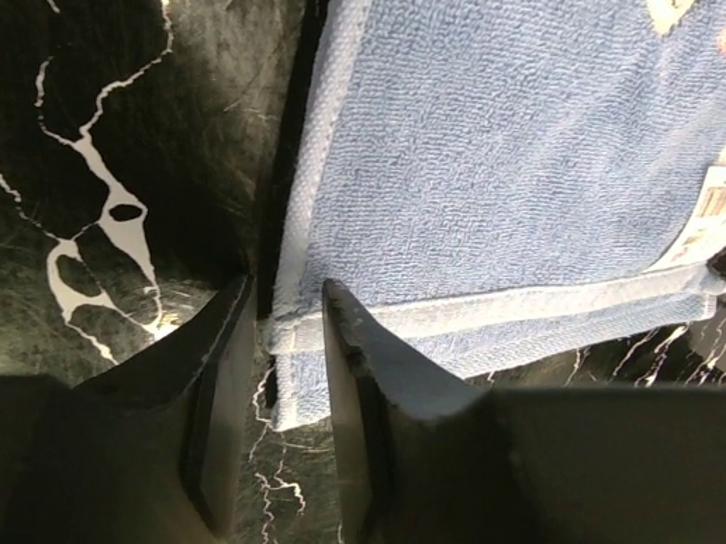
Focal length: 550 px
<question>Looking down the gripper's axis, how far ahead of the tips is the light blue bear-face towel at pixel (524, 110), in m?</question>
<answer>The light blue bear-face towel at pixel (524, 110) is 0.039 m ahead.</answer>
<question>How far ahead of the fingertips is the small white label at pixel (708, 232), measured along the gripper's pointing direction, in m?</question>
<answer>Approximately 0.062 m.</answer>
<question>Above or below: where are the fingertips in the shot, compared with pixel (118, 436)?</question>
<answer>The fingertips appear above pixel (118, 436) in the shot.</answer>
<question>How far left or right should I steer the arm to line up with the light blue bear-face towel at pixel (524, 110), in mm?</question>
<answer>Estimate: 65 mm right.</answer>
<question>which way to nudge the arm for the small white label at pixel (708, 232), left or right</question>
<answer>Going by the photo, right.</answer>
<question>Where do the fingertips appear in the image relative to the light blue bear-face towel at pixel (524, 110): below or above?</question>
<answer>In the image, the fingertips are below the light blue bear-face towel at pixel (524, 110).</answer>
